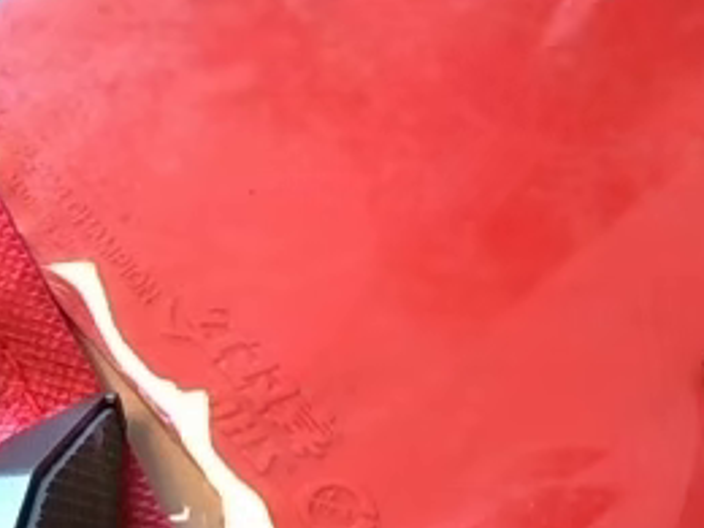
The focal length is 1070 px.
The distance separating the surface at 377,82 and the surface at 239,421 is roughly five centimetres.
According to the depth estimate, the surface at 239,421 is thirteen centimetres from the camera.
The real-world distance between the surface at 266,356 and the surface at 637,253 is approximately five centimetres.
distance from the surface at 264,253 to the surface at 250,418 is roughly two centimetres
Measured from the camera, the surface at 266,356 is thirteen centimetres away.
